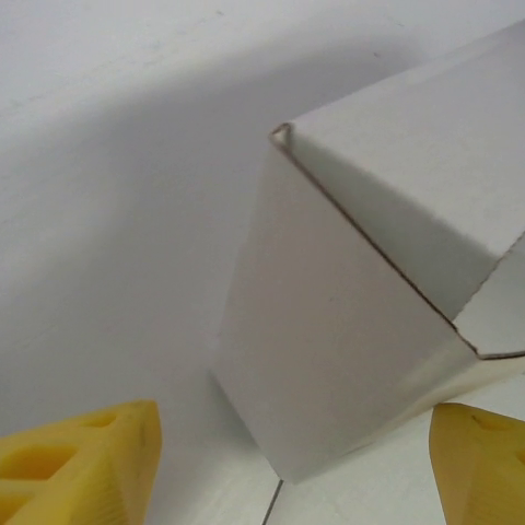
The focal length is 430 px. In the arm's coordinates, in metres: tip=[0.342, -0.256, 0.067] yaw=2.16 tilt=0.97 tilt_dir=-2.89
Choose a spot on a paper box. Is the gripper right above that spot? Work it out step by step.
Paper box: at (366, 284)
Spot straight below the gripper: (296, 421)
Offset right in the image ~ -0.007 m, after correcting for the viewing angle (in raw pixels, the point is right of the landing spot)
Offset up in the image ~ 0.017 m
Image right, in the arm's axes = (cos(yaw), sin(yaw)) = (cos(2.16), sin(2.16)) = (-0.556, 0.831)
Image up, in the arm's axes = (-sin(yaw), cos(yaw)) = (-0.831, -0.556)
Move = offset right * image right + offset up * image up = -0.007 * (-0.556, 0.831) + 0.017 * (-0.831, -0.556) = (-0.010, -0.015) m
New position = tip + move = (0.342, -0.256) + (-0.010, -0.015) = (0.332, -0.271) m
Length of the move = sqrt((-0.010)**2 + (-0.015)**2) = 0.018 m
Lined up (within 0.02 m)? 0.018 < 0.02, so yes
